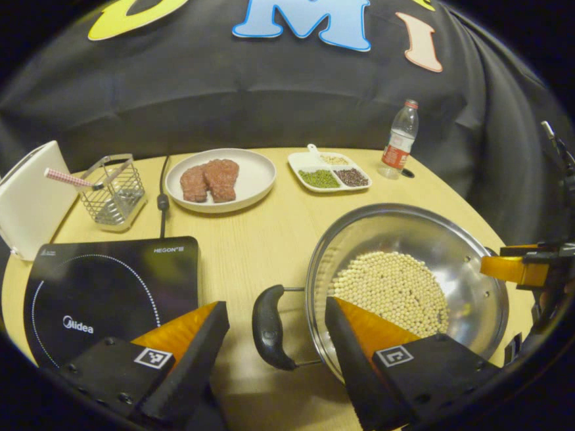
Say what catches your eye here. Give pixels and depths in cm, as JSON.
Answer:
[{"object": "cooktop", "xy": [108, 289], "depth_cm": 15.0}, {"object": "pot", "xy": [411, 236], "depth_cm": 26.9}]

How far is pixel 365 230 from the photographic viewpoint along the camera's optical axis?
257mm

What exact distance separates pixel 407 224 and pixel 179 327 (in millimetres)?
294

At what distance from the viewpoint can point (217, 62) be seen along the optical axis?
1.127 feet

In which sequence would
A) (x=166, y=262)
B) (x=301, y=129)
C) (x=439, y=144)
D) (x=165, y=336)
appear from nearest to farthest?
1. (x=165, y=336)
2. (x=166, y=262)
3. (x=301, y=129)
4. (x=439, y=144)

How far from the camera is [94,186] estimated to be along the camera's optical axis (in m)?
0.205

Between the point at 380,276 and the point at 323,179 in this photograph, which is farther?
the point at 323,179

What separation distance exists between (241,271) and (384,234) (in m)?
0.204

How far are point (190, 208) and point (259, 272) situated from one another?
17.1 cm

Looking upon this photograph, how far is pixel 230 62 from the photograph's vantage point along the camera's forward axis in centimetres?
35.1

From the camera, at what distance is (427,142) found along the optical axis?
64.2cm

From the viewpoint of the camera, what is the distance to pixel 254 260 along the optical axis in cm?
27.8

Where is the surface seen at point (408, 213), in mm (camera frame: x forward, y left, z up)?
(255, -167, 2)

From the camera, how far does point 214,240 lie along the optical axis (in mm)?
297

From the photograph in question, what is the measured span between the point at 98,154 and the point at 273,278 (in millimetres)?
627

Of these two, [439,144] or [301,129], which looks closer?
[301,129]

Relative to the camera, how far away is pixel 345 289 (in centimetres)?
23.2

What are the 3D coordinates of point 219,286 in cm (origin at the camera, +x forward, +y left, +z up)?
(24.0, 8.3, -10.1)
